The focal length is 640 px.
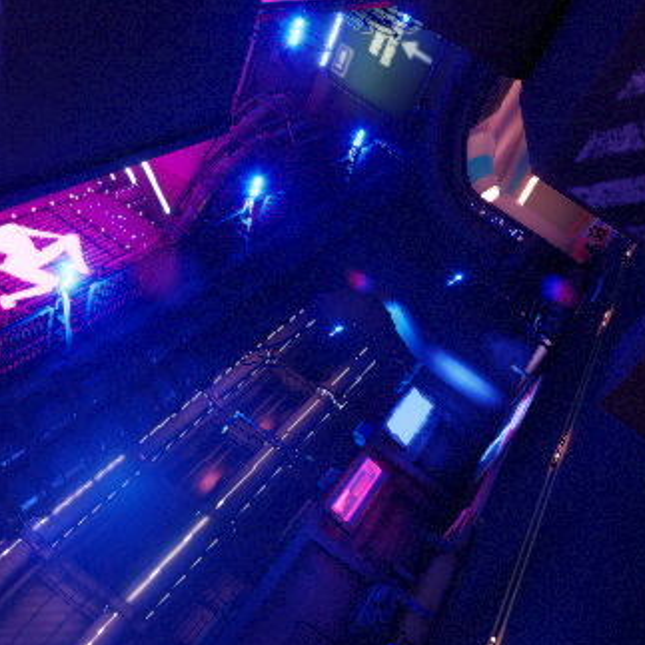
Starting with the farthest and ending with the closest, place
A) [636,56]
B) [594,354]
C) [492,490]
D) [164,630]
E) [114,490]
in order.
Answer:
[114,490]
[164,630]
[492,490]
[594,354]
[636,56]

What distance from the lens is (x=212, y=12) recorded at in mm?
6579

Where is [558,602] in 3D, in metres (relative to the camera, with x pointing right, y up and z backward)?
(3.91, -4.58, -10.22)

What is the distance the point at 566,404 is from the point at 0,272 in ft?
94.4

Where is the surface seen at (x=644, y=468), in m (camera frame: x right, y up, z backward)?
(5.41, -2.46, -10.06)

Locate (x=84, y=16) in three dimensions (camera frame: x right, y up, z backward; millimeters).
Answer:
(-1832, 2454, -5423)

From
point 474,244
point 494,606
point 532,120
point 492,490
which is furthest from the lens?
point 474,244

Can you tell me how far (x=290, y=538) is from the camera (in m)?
25.2

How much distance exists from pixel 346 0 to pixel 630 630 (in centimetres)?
1187

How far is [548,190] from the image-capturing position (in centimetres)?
7145

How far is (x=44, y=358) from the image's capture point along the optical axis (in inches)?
738

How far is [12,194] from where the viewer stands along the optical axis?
6.03 metres

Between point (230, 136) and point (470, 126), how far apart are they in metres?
14.0

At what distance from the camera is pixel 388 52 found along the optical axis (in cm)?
3220

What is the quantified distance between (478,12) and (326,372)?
121ft

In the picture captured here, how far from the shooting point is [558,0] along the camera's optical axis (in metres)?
3.15

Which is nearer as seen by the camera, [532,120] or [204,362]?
[532,120]

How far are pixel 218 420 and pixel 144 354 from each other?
1415cm

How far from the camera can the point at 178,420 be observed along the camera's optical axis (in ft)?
110

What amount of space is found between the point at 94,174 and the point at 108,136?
1.30 feet

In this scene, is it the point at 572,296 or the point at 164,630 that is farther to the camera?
the point at 572,296

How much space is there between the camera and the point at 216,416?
35179 millimetres

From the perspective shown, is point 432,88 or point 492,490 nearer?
point 492,490
